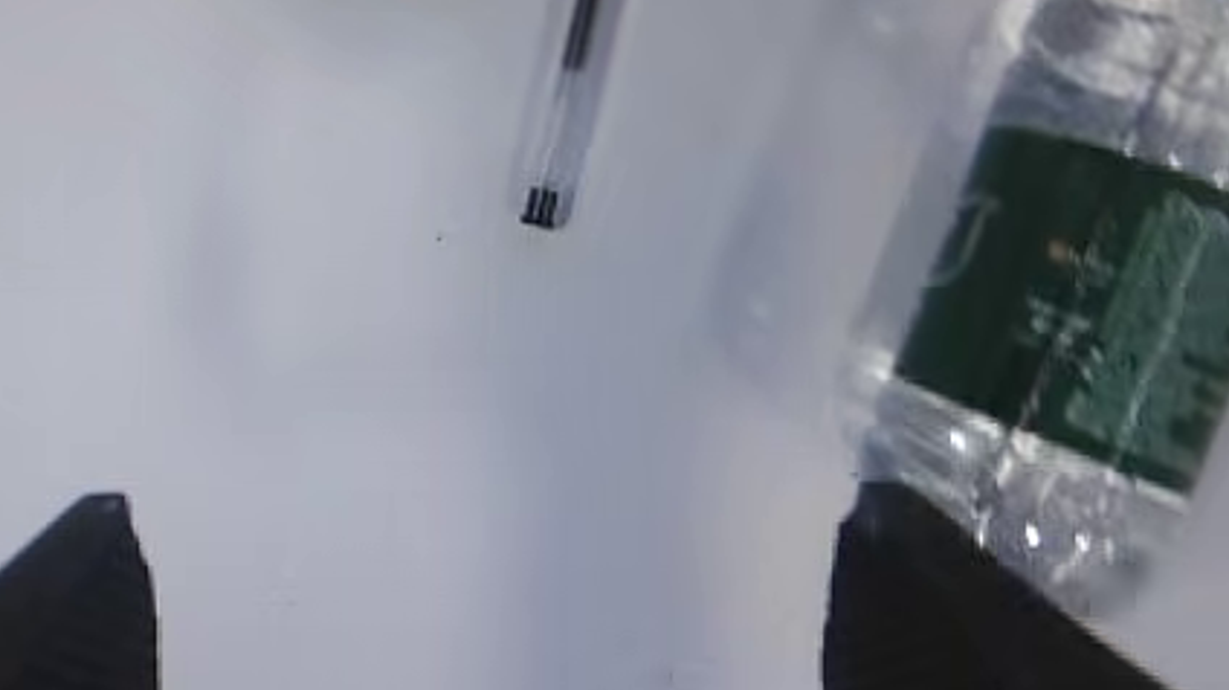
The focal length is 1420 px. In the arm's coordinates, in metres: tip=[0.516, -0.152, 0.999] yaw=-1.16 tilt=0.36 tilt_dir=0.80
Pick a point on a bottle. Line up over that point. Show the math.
Bottle: at (1108, 215)
Going straight down, the gripper lands at: (590, 257)
Error right in the picture ≈ 0.097 m
Error up in the picture ≈ 0.015 m
Picture right, in the arm's axes = (cos(yaw), sin(yaw)) = (cos(-1.16), sin(-1.16)) = (0.399, -0.917)
Picture up, in the arm's axes = (-sin(yaw), cos(yaw)) = (0.917, 0.399)
Move = error right · picture right + error up · picture up = 0.097 · (0.399, -0.917) + 0.015 · (0.917, 0.399) = (0.052, -0.083) m
New position = tip + move = (0.516, -0.152) + (0.052, -0.083) = (0.568, -0.235) m
Length of the move = √(0.052² + (-0.083)²) = 0.098 m
Lined up before moving (within 0.02 m)? 0.098 ≥ 0.02, so no
